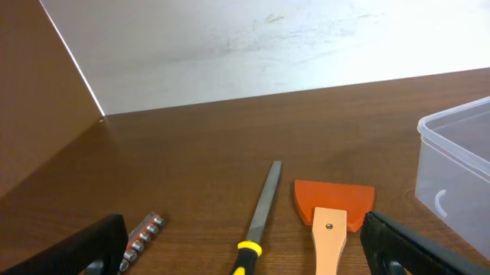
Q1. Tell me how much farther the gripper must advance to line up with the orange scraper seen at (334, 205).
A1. 15.7 cm

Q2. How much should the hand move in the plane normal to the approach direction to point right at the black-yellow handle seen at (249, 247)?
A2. Right: 0.4 cm; down: 14.3 cm

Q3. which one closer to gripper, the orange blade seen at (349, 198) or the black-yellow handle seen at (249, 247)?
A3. The black-yellow handle

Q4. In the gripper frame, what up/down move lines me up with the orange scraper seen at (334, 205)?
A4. Down: 12.8 cm

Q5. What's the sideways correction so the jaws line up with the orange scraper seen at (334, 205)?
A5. Right: 10.4 cm

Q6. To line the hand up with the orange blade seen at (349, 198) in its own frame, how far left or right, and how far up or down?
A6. Right: 12.4 cm; down: 12.4 cm

